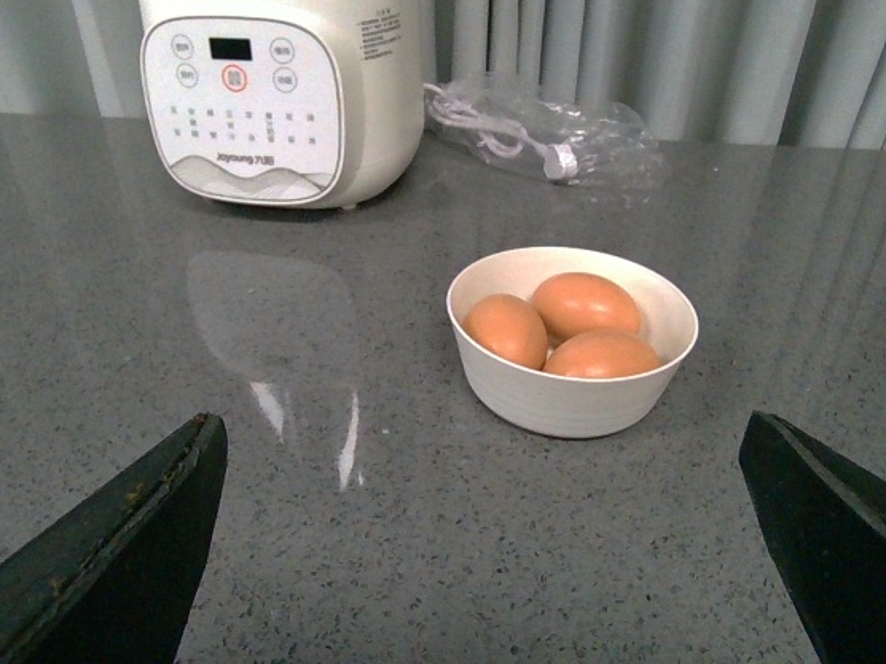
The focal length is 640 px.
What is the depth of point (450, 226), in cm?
49.4
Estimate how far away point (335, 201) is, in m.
0.479
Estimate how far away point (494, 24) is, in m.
0.643
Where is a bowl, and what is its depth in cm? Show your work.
Position in the image: (552, 405)
Edges: (458, 342), (693, 342)
Size in pixels = 693 - 458 = 235 px
Actual size ≈ 10.6 cm
Depth = focal length × actual size / size in pixels = 640 × 10.6 / 235 = 28.9 cm
